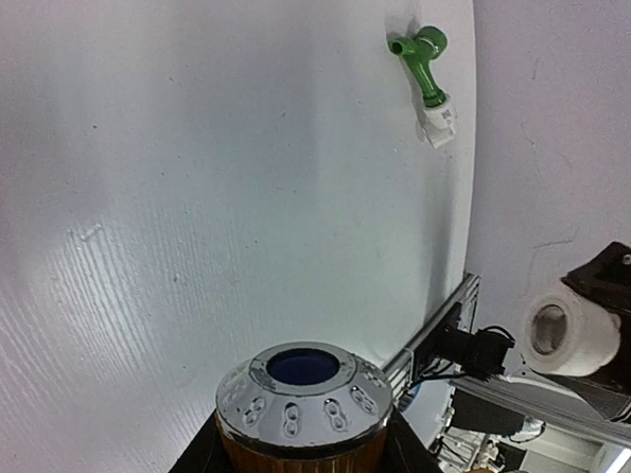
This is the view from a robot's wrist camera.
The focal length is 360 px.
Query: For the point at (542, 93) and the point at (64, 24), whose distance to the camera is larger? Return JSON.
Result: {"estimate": "point at (542, 93)"}
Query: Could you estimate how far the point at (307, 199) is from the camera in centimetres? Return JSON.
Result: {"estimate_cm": 31}
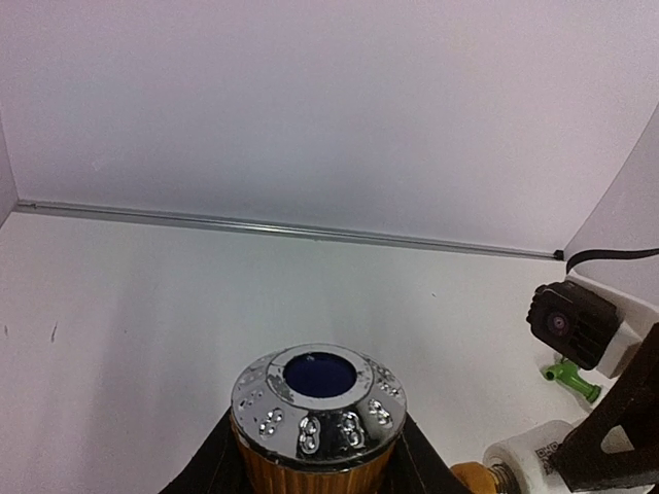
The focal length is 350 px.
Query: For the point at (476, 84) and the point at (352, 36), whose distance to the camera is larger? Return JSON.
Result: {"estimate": "point at (476, 84)"}
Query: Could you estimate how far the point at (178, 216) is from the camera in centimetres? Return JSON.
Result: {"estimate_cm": 49}
